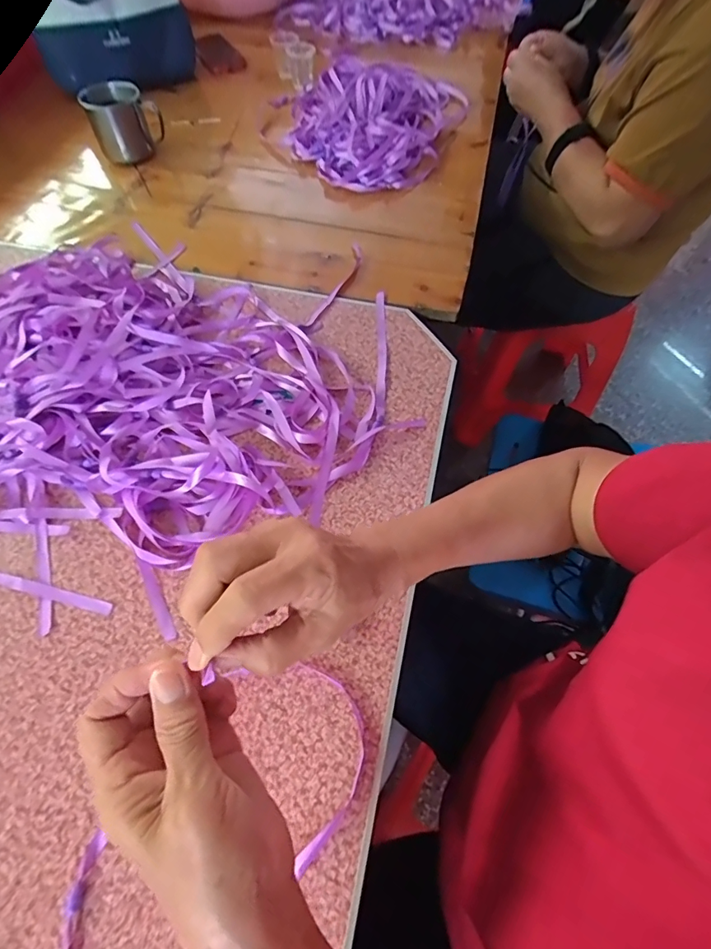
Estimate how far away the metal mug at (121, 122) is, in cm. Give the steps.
Edge pixels: (106, 81), (146, 161)
True size ≈ 13.8 cm
Size in pixels = √((146 - 106)² + (161 - 81)²) = 89 px
Focal length ≈ 470 px
Distance from the camera = focal length · true size / size in pixels = 470 · 13.8 / 89 = 72.9 cm
